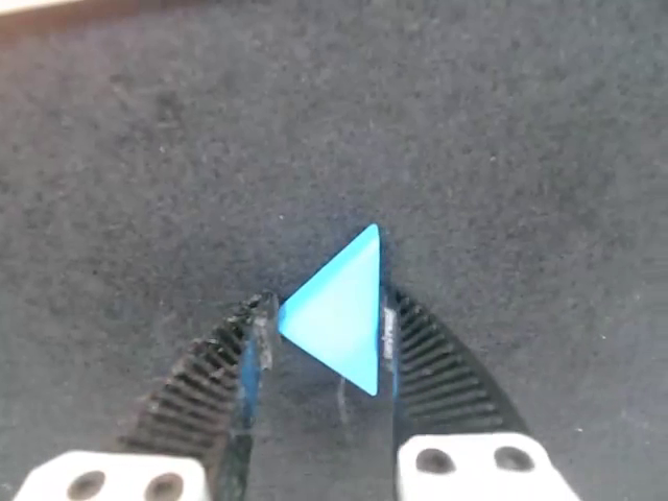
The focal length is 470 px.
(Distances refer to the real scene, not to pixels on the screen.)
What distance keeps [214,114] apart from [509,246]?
0.078 m

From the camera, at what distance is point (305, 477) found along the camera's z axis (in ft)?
0.501

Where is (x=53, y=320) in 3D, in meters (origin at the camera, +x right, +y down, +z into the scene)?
(-0.069, 0.019, 0.119)

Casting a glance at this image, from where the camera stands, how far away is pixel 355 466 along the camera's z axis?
152mm

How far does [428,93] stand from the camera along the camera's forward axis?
3.97 inches

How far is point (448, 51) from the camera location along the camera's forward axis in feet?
0.320

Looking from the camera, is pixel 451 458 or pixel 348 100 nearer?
pixel 451 458

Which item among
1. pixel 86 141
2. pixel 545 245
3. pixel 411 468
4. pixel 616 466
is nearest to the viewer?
pixel 411 468

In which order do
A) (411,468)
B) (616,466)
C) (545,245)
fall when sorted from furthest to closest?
1. (616,466)
2. (545,245)
3. (411,468)

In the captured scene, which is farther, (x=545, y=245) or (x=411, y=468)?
(x=545, y=245)

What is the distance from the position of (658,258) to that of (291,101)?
104mm

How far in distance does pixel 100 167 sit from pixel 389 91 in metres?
0.064

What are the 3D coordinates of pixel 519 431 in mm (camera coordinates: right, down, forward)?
(33, 33, 83)

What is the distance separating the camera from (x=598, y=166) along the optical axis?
0.112 metres

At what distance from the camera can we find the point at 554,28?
9.7 centimetres

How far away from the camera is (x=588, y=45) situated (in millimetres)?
99

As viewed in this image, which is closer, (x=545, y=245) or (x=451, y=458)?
(x=451, y=458)

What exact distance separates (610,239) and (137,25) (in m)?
0.119

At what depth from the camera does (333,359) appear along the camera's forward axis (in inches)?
4.70

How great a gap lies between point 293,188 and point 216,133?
0.81 inches

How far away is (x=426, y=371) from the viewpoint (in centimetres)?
9.6

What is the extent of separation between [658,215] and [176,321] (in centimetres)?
12.5

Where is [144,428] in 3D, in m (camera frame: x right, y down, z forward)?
(-0.032, 0.032, 0.083)
